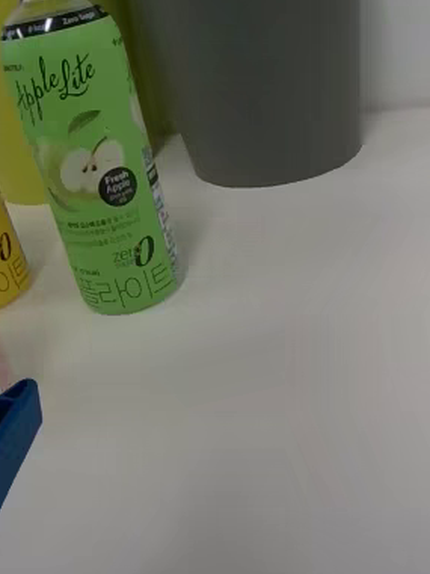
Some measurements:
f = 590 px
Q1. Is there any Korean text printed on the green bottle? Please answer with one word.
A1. Yes

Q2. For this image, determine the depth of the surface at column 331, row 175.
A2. 0.467 meters

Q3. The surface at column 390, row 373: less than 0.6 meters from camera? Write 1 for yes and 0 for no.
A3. 1

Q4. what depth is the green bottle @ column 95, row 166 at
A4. 0.307 meters

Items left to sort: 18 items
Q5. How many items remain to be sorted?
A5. There are 18 items left to sort.

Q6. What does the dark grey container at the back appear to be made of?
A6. Most likely plastic

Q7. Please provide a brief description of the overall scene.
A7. A green bottle with an apple pictured on its label stands on a white surface, with part of a yellow item visible at the left edge. A dark grey container and a yellow-green object are behind it. A blue object, possibly part of the gripper, is partly visible at the lower left, and much of the surface is empty.

